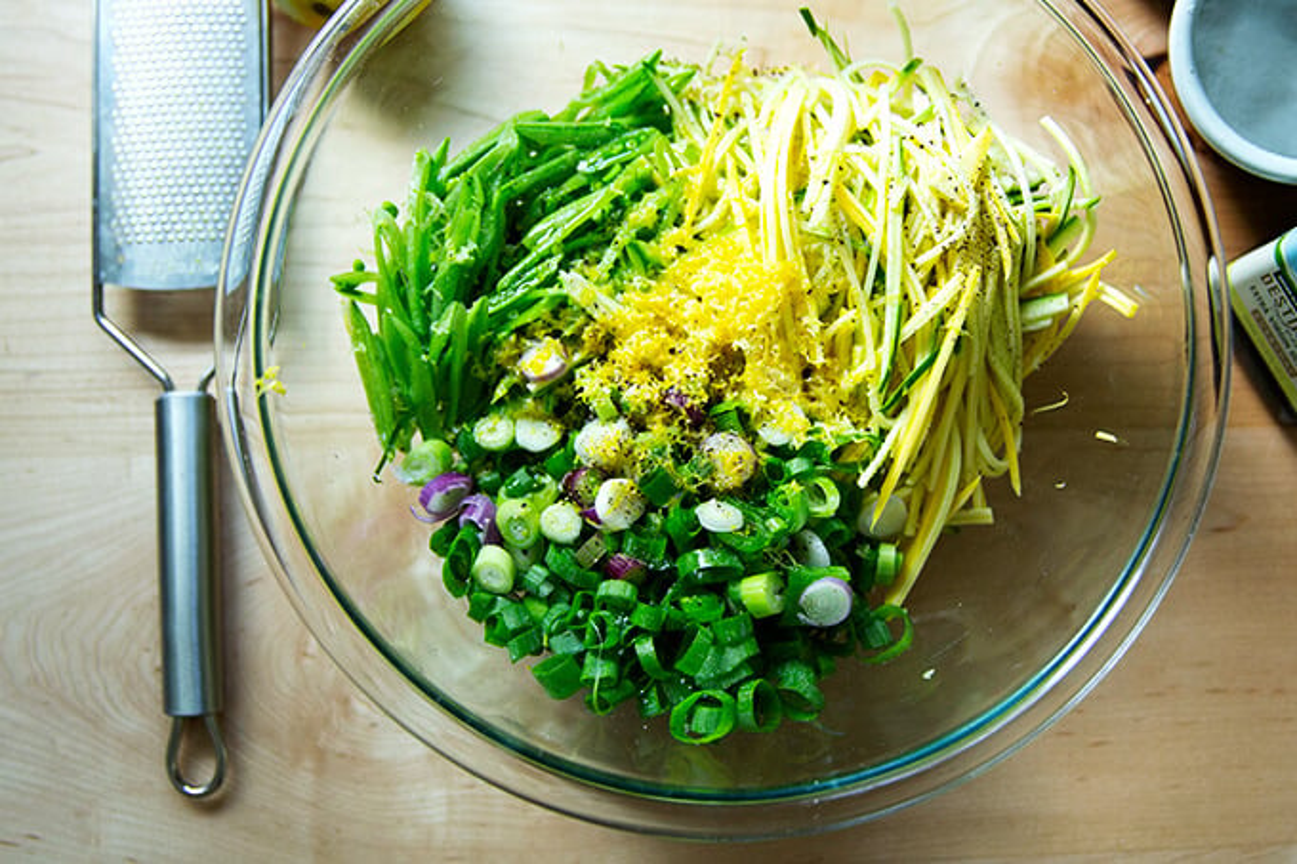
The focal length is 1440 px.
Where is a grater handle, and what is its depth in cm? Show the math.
Pixel: (189, 578)
Endpoints: (182, 391), (197, 796)
Apparent span = √((197 − 182)² + (796 − 391)²) = 405 px
True span ≈ 12.8 cm
Depth = focal length × true span / apparent span = 1440 × 12.8 / 405 = 45.5 cm
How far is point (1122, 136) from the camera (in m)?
0.452
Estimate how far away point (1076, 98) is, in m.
0.453
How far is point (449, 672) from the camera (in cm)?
44.4
